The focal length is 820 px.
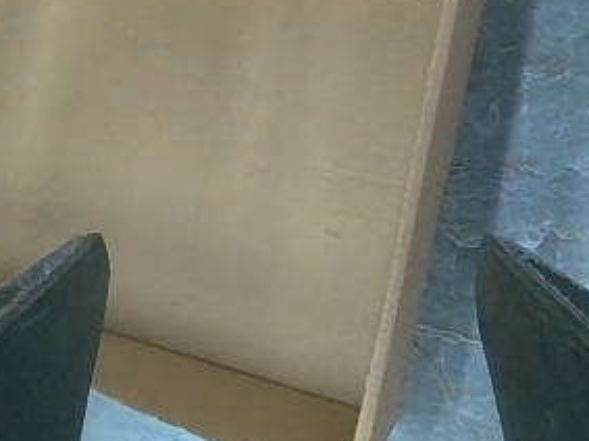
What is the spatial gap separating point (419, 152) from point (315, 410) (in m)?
0.12

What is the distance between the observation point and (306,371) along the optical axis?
35.9 cm

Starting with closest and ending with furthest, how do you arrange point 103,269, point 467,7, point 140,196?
1. point 103,269
2. point 467,7
3. point 140,196

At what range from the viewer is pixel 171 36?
0.37 m

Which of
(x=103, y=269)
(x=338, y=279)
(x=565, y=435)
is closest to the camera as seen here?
(x=565, y=435)

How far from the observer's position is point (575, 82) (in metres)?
0.32

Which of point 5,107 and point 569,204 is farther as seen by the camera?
point 5,107

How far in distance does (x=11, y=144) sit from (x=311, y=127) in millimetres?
154

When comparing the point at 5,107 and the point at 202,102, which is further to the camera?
the point at 5,107

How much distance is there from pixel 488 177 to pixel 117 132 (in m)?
0.17

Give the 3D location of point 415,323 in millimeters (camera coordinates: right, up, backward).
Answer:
(49, -41, -336)

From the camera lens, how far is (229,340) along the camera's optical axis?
0.37 m

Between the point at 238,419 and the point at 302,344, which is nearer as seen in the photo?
the point at 238,419

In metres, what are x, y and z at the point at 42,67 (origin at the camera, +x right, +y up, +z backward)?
(-0.123, 0.075, -0.394)

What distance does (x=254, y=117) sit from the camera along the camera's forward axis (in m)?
0.36

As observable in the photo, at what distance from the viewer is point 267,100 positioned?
14.17 inches

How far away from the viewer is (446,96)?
29.4 cm

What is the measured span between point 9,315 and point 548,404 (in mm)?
71

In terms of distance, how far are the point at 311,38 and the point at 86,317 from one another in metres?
0.24

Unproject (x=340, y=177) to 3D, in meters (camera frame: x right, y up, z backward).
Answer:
(0.020, 0.019, -0.351)

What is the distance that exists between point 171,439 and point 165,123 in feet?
0.47

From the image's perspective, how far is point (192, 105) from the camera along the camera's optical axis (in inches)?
14.59

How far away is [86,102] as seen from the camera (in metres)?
0.39
